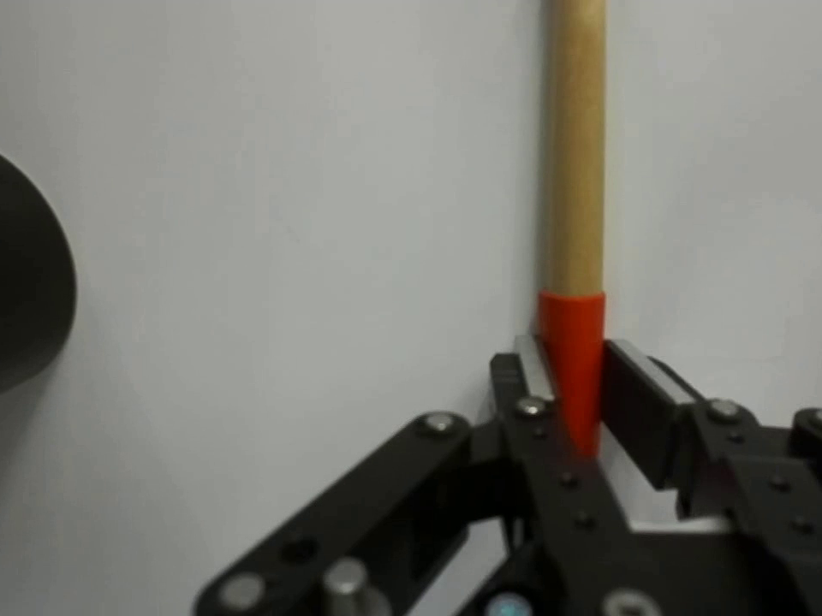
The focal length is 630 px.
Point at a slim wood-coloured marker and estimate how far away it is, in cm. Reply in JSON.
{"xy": [573, 298], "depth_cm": 16.1}
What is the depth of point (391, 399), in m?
0.198
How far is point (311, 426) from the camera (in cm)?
20.4
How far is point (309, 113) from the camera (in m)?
0.180
